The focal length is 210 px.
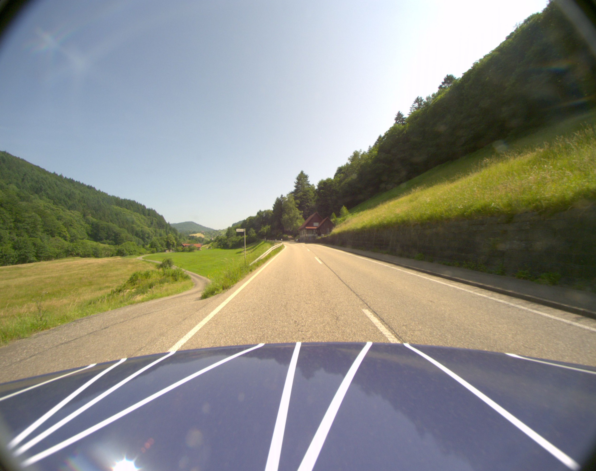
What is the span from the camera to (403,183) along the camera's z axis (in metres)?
69.3

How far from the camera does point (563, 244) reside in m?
5.40

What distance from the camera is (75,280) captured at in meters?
47.8

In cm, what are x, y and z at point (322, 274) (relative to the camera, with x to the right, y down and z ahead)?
(103, 162, 919)

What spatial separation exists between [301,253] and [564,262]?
16.8 metres

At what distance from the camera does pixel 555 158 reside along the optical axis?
11.4m

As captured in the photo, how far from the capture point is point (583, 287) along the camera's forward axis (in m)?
4.81

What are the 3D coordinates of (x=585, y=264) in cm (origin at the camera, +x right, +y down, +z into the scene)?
(675, 63, 493)

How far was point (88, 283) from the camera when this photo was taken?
46437 millimetres

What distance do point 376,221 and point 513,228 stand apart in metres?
12.2

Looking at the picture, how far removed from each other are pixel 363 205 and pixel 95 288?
70.0 metres

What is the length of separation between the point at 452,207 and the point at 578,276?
5689mm

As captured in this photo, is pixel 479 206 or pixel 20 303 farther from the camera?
pixel 20 303

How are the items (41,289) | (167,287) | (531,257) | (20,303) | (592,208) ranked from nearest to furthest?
1. (592,208)
2. (531,257)
3. (167,287)
4. (20,303)
5. (41,289)

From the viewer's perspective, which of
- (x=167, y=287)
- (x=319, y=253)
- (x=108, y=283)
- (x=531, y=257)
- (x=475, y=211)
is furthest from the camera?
(x=108, y=283)

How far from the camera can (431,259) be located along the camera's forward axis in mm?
10401

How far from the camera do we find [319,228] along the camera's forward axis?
55823 mm

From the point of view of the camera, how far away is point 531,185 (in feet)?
22.5

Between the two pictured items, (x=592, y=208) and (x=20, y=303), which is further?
(x=20, y=303)

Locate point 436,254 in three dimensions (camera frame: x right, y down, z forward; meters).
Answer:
(6.70, 0.78, 10.21)

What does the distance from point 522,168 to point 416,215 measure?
6.10m

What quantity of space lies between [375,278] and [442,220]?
201 inches

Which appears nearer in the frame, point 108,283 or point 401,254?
point 401,254
